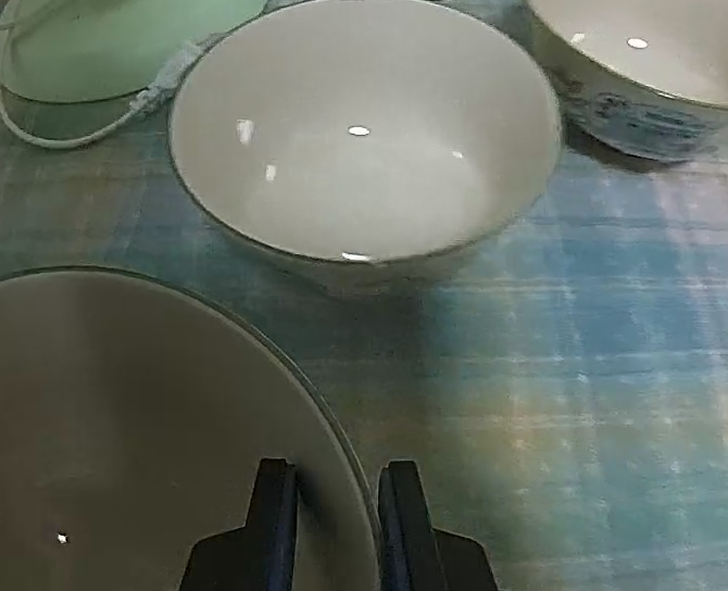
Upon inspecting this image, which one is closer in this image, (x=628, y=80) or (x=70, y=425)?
(x=70, y=425)

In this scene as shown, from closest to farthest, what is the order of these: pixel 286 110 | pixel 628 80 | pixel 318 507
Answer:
pixel 318 507 < pixel 628 80 < pixel 286 110

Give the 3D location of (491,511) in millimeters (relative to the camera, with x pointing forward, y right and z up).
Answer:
(207, 42, -70)

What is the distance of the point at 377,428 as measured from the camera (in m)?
0.22

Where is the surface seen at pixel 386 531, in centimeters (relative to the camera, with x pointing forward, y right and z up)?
(9.9, 0.4, -3.6)

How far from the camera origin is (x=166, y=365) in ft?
0.43

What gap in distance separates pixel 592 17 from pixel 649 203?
91 millimetres

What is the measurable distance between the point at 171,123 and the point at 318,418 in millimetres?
131

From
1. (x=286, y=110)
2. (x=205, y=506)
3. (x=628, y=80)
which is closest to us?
(x=205, y=506)

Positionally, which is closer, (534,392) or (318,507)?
(318,507)

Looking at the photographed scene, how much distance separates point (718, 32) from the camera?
0.874 feet

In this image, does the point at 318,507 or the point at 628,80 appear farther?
the point at 628,80

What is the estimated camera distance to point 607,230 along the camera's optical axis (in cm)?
26.6

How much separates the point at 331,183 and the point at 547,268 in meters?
0.09

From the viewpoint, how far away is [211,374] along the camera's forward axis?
4.99 inches

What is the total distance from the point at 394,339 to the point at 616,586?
0.12 meters

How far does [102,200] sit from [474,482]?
19.6 centimetres

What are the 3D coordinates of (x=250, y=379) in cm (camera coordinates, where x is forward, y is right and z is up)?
(12.1, -2.1, -1.5)

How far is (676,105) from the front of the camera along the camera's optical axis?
0.21m

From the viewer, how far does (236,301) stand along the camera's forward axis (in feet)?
0.82

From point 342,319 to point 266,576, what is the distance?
0.16 metres

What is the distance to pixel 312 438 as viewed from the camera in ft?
0.37

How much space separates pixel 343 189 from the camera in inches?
10.07
